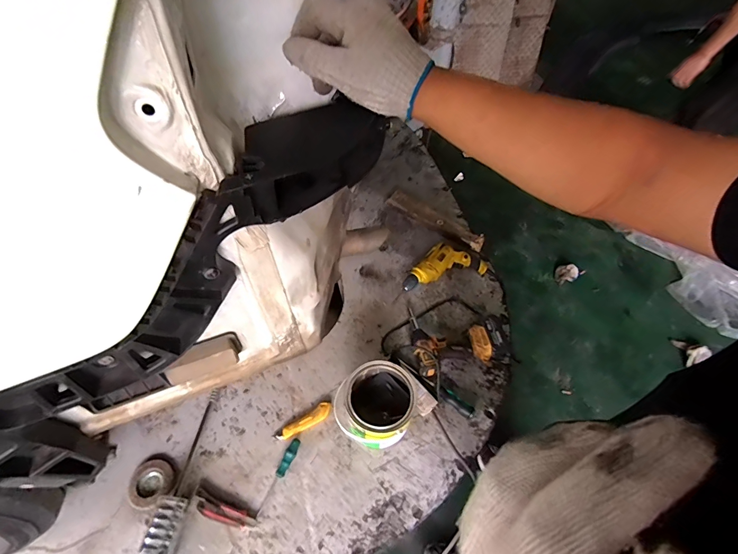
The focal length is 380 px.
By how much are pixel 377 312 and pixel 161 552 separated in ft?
2.350

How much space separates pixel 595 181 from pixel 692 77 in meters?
1.641

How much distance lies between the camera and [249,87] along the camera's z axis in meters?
0.381

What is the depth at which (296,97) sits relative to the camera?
405 millimetres

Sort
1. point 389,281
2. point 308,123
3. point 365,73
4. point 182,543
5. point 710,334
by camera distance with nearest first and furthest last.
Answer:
point 365,73
point 308,123
point 182,543
point 389,281
point 710,334

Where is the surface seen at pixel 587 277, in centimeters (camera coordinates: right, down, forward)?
(104.1, 0.4, 181.8)

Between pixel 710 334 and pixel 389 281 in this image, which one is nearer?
pixel 389 281

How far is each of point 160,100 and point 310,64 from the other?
147 millimetres

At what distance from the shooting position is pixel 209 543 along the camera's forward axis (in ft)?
2.628

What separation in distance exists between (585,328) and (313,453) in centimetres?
130.1

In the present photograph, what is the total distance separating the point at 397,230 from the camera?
1.319 m

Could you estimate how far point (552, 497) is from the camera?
4.97 inches

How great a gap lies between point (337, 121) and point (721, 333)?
2.039 metres

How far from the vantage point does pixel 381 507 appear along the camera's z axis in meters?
0.842

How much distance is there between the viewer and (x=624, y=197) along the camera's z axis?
13.75 inches

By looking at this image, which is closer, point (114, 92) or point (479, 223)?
point (114, 92)

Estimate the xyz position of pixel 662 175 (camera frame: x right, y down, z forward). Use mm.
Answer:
(249, -86, 324)

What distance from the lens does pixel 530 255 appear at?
195.5 centimetres

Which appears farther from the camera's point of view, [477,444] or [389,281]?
[389,281]

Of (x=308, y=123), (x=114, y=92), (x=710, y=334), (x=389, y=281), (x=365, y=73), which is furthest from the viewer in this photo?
(x=710, y=334)

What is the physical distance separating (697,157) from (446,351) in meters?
0.759

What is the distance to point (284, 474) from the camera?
34.25 inches

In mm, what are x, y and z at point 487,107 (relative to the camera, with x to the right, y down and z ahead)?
(109, -157, 353)
